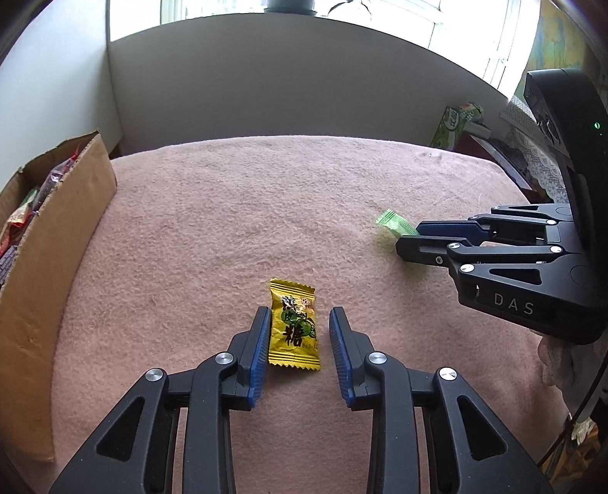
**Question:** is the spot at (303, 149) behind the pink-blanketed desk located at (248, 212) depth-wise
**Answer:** yep

